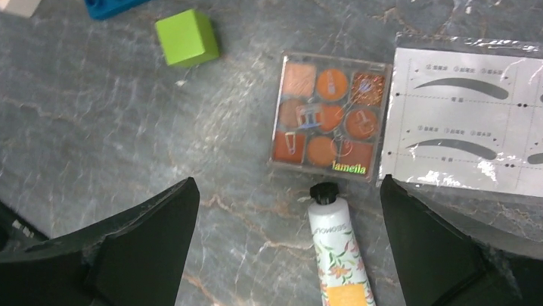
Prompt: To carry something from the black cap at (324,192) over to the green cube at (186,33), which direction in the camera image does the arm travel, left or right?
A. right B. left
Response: B

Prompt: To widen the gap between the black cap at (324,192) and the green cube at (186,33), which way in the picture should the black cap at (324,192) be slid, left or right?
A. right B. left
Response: A

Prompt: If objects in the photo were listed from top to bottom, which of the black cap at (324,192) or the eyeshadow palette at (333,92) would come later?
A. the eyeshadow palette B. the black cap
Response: B

